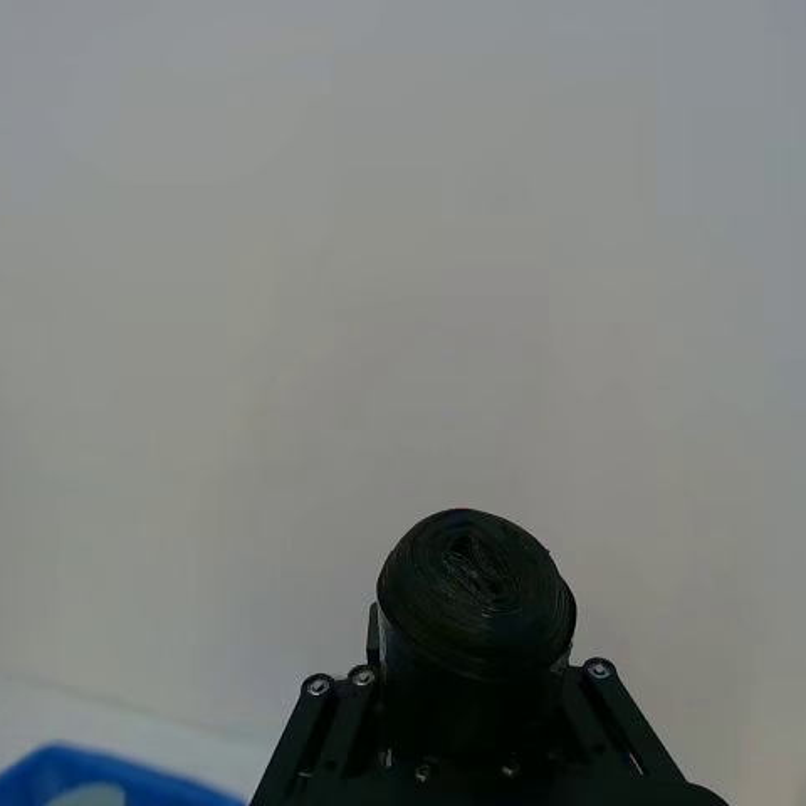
- the black roll, width
- 3.4 centimeters
